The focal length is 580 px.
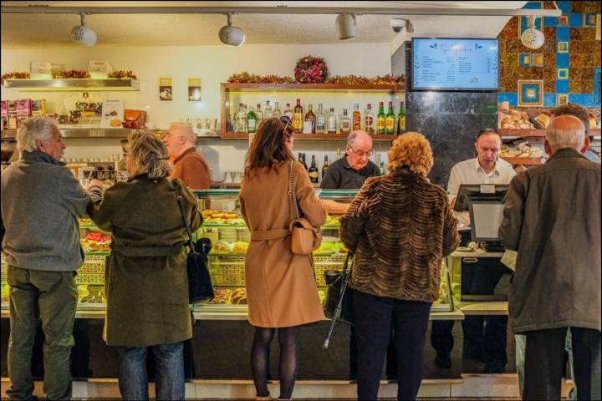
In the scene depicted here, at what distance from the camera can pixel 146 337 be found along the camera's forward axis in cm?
311

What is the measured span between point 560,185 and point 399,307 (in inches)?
41.0

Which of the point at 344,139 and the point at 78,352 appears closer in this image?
the point at 78,352

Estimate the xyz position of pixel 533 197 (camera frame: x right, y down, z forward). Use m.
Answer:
(1.10, -0.01, 2.72)

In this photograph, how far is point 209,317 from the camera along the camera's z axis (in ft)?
12.0

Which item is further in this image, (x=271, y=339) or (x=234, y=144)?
(x=234, y=144)

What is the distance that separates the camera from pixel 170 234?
3117 mm

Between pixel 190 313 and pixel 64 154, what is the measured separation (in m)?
4.68

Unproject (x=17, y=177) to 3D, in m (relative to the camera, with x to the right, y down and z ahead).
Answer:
(-1.59, -0.13, 3.24)

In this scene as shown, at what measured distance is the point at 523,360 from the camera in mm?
3123

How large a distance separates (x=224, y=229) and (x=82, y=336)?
3.70ft

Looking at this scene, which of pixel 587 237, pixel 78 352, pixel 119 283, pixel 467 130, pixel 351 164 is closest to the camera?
pixel 587 237

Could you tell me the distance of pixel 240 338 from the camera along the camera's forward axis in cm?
368

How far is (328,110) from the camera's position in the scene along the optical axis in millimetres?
6973

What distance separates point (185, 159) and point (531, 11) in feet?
11.2

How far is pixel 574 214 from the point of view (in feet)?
8.58

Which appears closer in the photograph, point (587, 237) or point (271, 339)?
point (587, 237)

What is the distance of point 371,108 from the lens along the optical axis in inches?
274

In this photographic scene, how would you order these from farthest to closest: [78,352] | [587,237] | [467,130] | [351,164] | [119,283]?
[467,130]
[351,164]
[78,352]
[119,283]
[587,237]

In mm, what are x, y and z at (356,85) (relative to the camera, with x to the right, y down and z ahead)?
(631, -1305, 6555)

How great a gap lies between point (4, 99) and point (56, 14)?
6.99 feet

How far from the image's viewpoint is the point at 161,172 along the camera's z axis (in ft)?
10.2

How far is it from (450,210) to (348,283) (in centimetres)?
71
